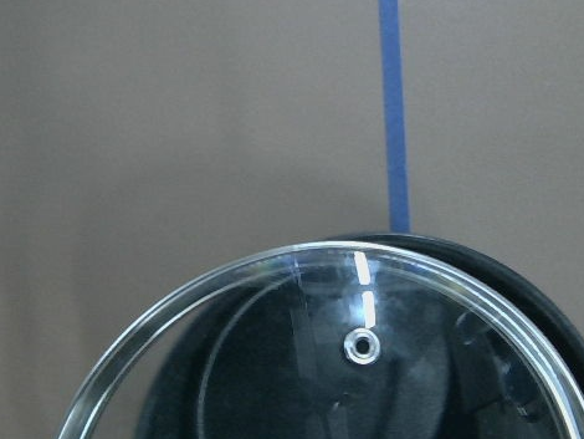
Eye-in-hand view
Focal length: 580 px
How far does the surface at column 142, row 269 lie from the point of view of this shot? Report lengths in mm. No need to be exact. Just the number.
310
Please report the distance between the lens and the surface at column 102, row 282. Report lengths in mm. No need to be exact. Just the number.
309
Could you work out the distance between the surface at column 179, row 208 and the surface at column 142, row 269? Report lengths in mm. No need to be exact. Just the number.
38
